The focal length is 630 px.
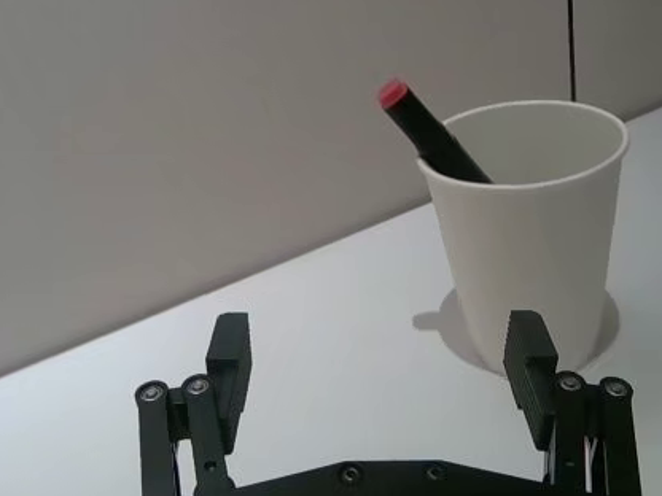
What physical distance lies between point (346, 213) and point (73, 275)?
0.185 meters

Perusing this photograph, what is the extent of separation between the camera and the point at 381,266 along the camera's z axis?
0.413m

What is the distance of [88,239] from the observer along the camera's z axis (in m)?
0.390

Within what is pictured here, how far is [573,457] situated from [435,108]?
342mm

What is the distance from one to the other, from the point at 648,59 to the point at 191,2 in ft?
1.244

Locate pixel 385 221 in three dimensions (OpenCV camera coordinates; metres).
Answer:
(0.041, -0.020, 0.461)

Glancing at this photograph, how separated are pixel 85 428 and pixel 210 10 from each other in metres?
0.242

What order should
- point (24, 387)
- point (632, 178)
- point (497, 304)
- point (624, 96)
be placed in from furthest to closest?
point (624, 96) → point (632, 178) → point (24, 387) → point (497, 304)

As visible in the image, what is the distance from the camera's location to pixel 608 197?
243 millimetres

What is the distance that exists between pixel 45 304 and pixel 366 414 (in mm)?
219

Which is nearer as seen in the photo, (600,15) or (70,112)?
(70,112)

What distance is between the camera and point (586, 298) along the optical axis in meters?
0.273

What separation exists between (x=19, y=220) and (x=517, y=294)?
28.2 centimetres

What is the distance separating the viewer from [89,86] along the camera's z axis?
1.151 feet

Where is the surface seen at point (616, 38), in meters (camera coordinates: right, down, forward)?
(0.230, -0.168, 0.482)

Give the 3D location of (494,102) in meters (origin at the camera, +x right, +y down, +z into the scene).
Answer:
(0.124, -0.110, 0.463)

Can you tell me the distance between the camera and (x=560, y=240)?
246mm

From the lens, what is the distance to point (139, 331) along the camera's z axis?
16.15 inches

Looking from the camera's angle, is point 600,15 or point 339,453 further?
point 600,15

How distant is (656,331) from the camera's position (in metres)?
0.308

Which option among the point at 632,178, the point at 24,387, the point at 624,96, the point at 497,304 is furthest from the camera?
the point at 624,96

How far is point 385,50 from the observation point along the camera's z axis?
1.348 ft

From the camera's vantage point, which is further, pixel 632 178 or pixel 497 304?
pixel 632 178
